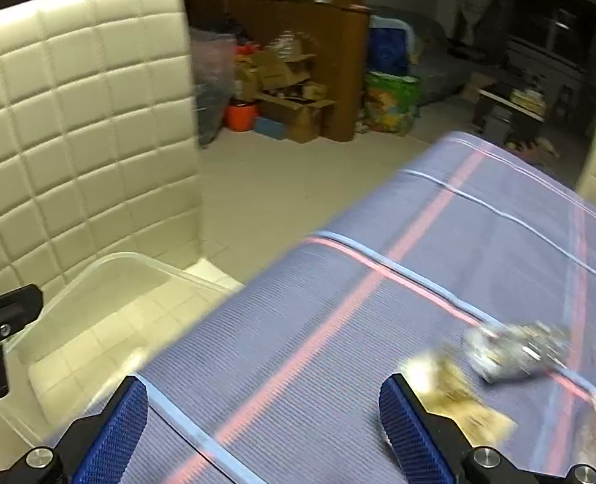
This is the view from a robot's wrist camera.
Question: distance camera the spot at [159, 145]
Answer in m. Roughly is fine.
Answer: Around 0.50 m.

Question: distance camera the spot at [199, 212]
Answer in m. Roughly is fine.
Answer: Around 0.63 m.

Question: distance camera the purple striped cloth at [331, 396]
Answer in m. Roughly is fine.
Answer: Around 0.18 m.

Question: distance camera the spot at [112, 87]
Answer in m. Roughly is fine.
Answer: Around 0.42 m.

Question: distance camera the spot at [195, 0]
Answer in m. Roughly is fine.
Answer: Around 2.31 m.

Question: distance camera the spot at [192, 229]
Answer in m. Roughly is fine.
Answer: Around 0.64 m.

